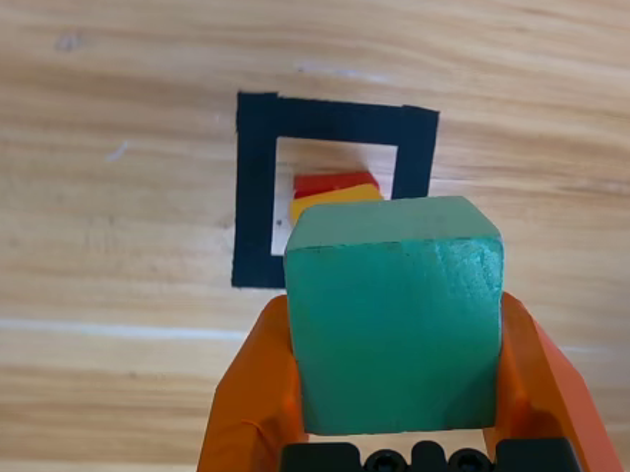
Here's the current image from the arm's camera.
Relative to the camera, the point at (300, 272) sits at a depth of 11.1 centimeters.
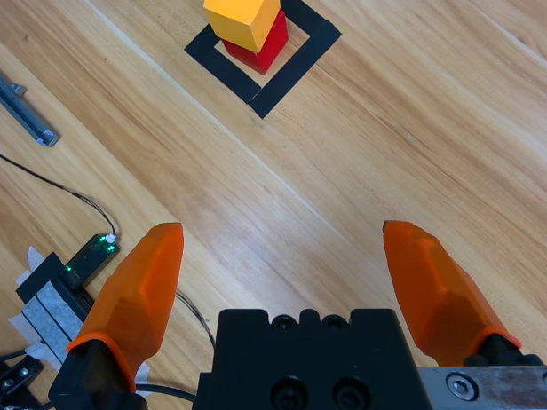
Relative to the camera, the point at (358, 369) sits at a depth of 6.8 centimeters.
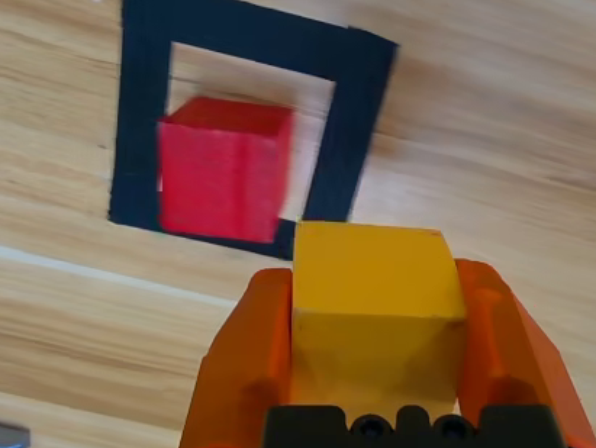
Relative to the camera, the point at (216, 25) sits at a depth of 21.7 centimeters.
